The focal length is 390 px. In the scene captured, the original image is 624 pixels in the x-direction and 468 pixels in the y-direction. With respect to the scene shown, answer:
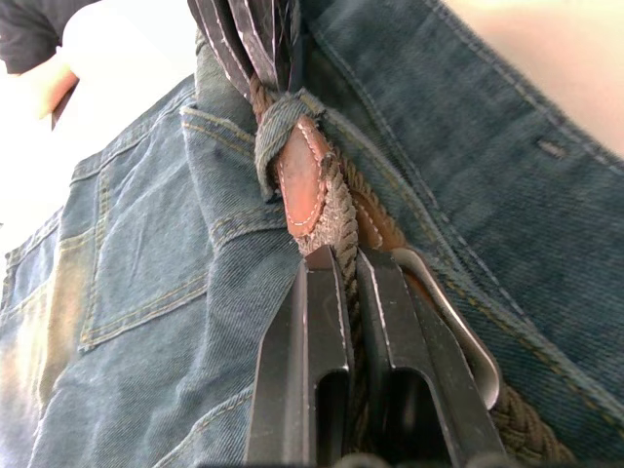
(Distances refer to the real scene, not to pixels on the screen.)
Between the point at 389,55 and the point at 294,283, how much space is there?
0.359 feet

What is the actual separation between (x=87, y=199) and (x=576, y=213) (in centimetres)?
34.5

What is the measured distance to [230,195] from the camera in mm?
161

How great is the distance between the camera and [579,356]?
84mm

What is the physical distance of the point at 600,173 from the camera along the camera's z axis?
0.094 meters

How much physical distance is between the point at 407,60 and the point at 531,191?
69 millimetres

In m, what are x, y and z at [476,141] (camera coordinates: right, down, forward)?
(0.049, -0.027, 0.115)

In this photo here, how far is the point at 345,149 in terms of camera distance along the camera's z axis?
4.86 inches

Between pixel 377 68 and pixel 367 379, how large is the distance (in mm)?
121

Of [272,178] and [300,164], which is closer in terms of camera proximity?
[300,164]

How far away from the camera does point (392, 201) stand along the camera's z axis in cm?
12.0

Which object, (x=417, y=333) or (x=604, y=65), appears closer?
(x=417, y=333)

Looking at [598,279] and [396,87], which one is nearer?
[598,279]

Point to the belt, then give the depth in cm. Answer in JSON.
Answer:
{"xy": [304, 179], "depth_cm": 11.3}

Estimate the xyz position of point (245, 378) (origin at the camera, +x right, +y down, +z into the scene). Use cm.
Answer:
(-2.5, 5.5, 14.3)

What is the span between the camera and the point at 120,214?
28.1cm

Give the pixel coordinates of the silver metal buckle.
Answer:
(458, 327)

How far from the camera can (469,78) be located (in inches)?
4.80

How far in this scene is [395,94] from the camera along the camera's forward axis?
0.139m
